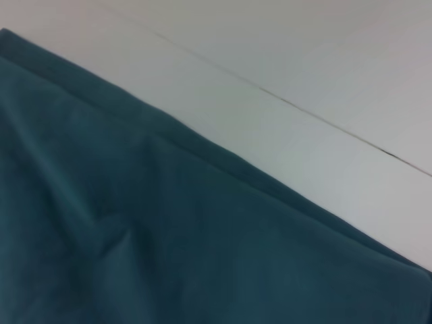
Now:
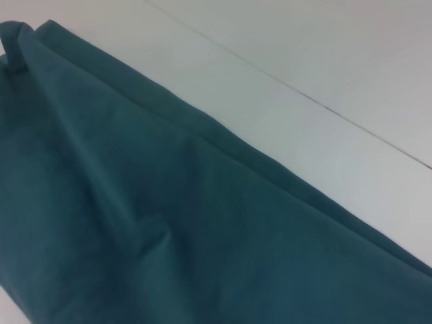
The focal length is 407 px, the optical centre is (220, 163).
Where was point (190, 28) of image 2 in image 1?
[150, 29]
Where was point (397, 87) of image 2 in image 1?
[353, 76]
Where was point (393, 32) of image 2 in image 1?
[348, 23]
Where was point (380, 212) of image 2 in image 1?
[338, 198]
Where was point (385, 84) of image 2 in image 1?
[341, 74]
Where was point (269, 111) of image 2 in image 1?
[229, 106]
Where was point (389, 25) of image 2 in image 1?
[344, 16]
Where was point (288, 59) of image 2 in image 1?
[247, 54]
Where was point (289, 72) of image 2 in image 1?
[248, 67]
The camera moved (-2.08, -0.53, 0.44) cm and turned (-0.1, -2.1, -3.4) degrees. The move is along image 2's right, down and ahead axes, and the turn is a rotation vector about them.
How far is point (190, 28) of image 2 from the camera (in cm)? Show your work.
In image 1: (150, 29)
Lens distortion: small
Corrected for the turn = (150, 29) rotated by (0.1, 2.1, 3.4) degrees = (173, 25)
Parallax in x = 173 - 190 = -17 px
Pixels from centre = 173 - 220 = -47 px
Depth = (focal length * move right - pixels from centre * move ahead) / parallax = (407 * (-2.08) - (-47) * 0.44) / (-17) = (-846.56 - (-20.68)) / (-17) = -825.88 / (-17) = 48.6 cm
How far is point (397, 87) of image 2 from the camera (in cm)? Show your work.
In image 1: (353, 76)
Lens distortion: small
Corrected for the turn = (353, 76) rotated by (0.1, 2.1, 3.4) degrees = (375, 83)
Parallax in x = 375 - 397 = -22 px
Pixels from centre = 375 - 220 = 155 px
Depth = (focal length * move right - pixels from centre * move ahead) / parallax = (407 * (-2.08) - 155 * 0.44) / (-22) = (-846.56 - 68.2) / (-22) = -914.76 / (-22) = 41.6 cm
